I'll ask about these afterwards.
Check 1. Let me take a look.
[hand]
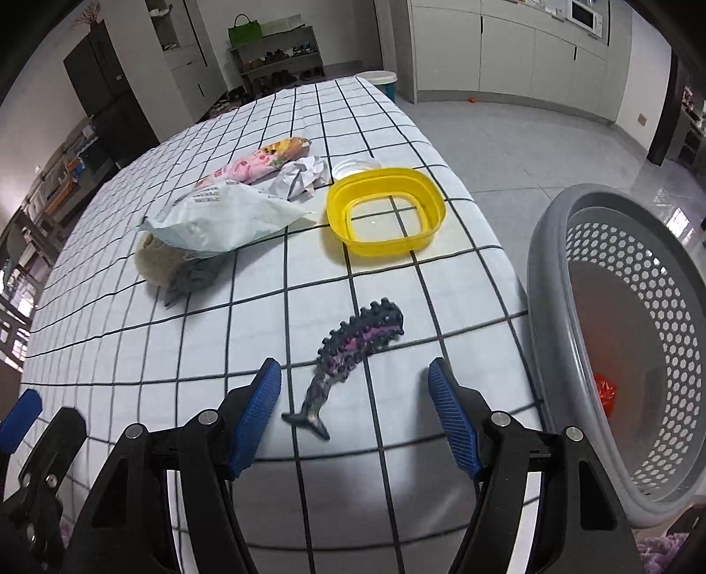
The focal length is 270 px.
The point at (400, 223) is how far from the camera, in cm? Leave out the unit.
16.8

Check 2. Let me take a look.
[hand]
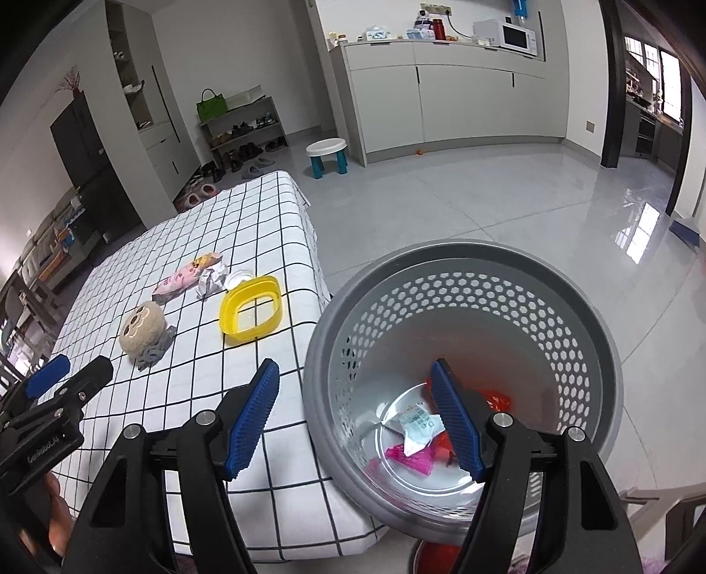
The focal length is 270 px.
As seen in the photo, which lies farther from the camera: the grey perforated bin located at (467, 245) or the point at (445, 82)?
point at (445, 82)

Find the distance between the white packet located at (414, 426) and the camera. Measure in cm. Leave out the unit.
32.1

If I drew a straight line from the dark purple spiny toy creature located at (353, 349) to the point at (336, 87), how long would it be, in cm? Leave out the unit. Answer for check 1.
45.6

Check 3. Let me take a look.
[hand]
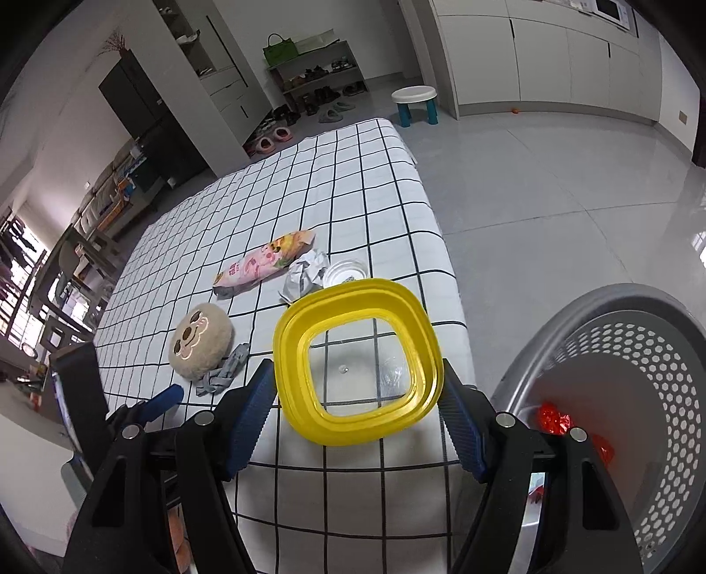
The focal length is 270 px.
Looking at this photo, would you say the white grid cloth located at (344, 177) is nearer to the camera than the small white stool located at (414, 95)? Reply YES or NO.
YES

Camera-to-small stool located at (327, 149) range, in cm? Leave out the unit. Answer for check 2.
141.2

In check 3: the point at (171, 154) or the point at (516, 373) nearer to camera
point at (516, 373)

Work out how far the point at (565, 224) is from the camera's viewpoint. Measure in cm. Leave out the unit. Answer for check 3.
66.3

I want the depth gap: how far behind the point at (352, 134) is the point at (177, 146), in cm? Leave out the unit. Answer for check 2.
32.0

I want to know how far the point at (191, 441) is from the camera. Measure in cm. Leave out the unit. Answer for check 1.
6.0

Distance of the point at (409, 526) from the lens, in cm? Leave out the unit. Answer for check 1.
8.4

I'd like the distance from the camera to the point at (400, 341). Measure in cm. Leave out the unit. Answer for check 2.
32.5

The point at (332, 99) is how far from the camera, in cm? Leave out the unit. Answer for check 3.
211.0

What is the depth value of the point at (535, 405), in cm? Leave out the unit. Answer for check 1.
10.0

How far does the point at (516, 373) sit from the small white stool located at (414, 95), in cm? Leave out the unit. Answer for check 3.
150.7

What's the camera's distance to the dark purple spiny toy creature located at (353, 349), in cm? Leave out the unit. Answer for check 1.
12.1

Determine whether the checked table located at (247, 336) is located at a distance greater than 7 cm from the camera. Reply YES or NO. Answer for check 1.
YES

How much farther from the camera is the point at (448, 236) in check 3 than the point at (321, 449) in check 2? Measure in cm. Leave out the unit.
65.2

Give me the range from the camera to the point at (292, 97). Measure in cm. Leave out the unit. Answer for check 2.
222.6

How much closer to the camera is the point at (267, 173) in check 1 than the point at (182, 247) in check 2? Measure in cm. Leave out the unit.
20.5

